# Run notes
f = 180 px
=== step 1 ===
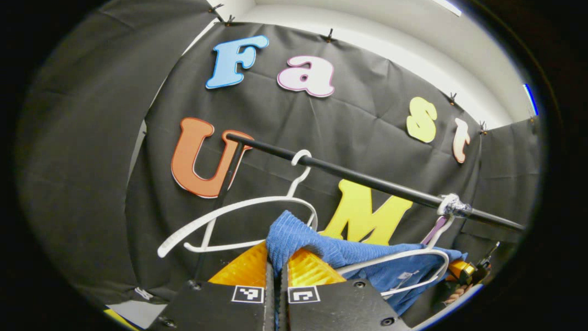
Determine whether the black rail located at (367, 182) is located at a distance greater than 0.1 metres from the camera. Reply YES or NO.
YES
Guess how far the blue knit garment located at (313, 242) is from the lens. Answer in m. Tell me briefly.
Around 0.116 metres.
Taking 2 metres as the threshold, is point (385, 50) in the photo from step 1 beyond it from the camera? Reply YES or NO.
NO
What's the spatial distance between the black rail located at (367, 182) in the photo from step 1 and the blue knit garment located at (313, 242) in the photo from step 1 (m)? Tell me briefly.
Just about 0.139 metres.
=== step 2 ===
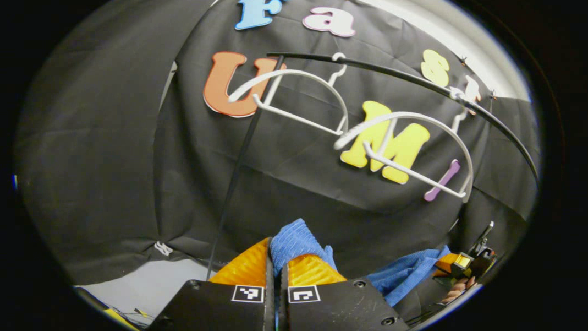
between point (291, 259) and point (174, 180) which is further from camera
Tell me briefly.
Point (174, 180), I'd say.
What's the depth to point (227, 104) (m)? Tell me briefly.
Estimated at 0.568 metres.
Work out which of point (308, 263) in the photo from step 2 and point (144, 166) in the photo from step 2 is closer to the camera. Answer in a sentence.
It's point (308, 263) in the photo from step 2.
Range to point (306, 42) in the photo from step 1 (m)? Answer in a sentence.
Point (306, 42) in the photo from step 1 sits about 0.620 metres away.
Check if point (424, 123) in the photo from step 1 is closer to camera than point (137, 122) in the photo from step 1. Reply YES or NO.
NO
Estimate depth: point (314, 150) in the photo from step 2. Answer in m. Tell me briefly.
0.613 metres, roughly.
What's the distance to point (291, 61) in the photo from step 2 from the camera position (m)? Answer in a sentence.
Point (291, 61) in the photo from step 2 sits about 0.552 metres away.
